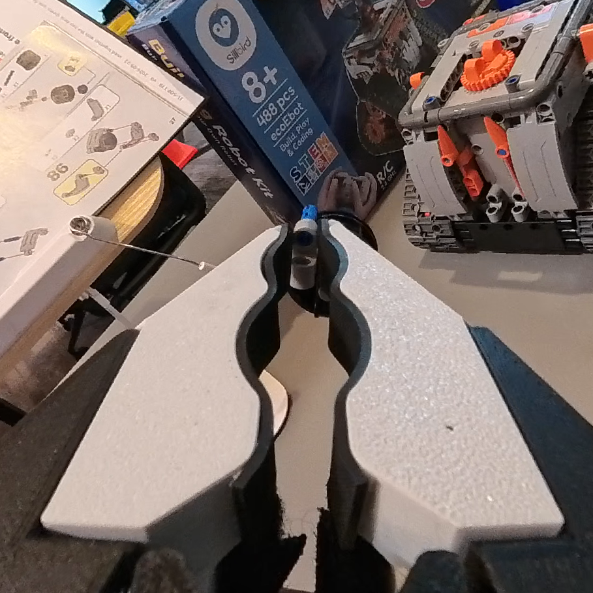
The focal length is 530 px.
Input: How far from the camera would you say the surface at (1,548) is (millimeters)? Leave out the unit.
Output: 63
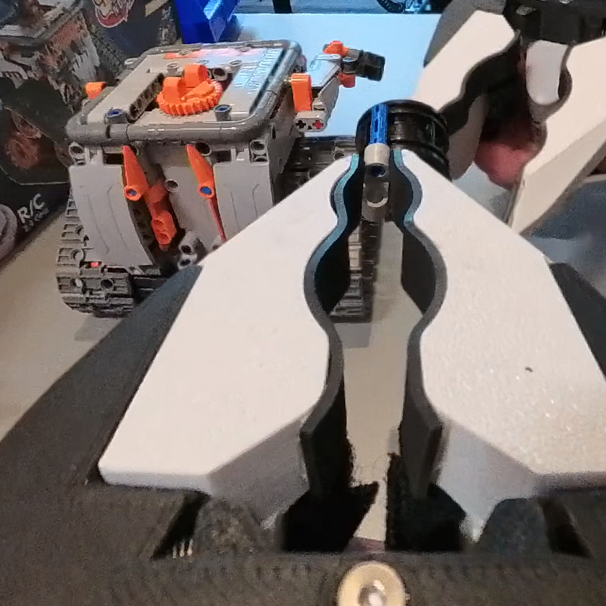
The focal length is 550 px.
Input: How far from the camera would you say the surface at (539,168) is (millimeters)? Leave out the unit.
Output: 172
